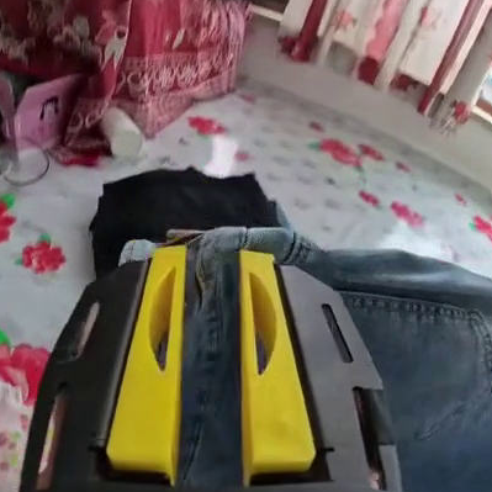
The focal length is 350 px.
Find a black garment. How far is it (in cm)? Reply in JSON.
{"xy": [154, 204], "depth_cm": 93.9}
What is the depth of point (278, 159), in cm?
164.4
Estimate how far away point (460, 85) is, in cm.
184.8
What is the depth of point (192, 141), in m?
1.554
